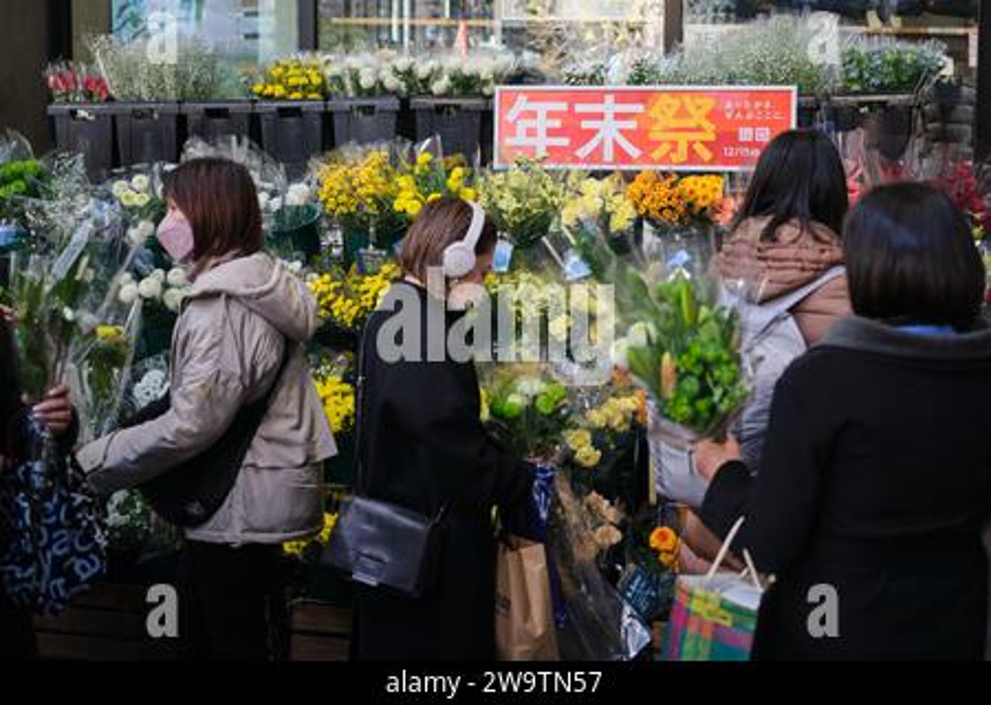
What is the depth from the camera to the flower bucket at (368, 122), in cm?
691.0
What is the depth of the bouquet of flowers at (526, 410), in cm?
418.0
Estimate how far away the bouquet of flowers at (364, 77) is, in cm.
697.7
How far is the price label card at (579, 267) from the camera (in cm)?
480.5
